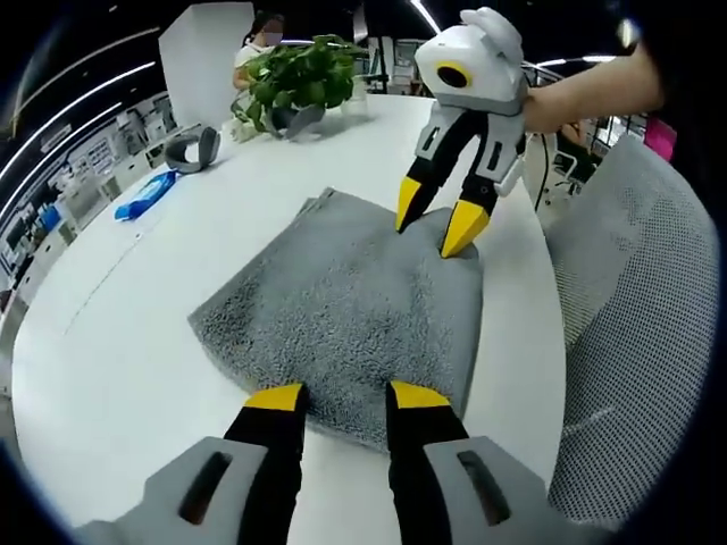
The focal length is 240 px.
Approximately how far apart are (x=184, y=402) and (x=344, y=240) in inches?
7.17

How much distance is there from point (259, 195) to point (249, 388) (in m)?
0.276

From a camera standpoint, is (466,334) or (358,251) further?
(358,251)

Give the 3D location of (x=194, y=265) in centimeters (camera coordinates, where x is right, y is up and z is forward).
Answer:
(-17.5, 1.2, 22.2)

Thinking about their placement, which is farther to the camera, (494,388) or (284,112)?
(284,112)

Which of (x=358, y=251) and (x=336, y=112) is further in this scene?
(x=336, y=112)

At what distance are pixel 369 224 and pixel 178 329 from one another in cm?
19.7

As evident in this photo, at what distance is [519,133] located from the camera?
124 mm

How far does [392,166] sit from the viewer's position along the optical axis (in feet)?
1.158

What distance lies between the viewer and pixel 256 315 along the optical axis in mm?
143

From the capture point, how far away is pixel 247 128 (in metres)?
0.538

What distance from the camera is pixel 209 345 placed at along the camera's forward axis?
0.128 meters

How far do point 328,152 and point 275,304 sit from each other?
37.0cm

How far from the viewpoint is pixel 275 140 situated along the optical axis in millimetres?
537

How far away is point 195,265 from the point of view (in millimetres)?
222

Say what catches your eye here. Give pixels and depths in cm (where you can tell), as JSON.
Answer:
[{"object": "grey mesh chair", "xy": [636, 341]}, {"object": "blue packet", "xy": [143, 195]}, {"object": "white table", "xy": [114, 341]}, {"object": "grey towel", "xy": [341, 307], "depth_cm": 14.8}, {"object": "potted plant", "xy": [301, 74], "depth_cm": 42.7}]

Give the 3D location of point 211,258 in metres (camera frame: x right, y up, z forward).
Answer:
(-0.154, 0.019, 0.227)

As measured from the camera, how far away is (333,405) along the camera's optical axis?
111 millimetres
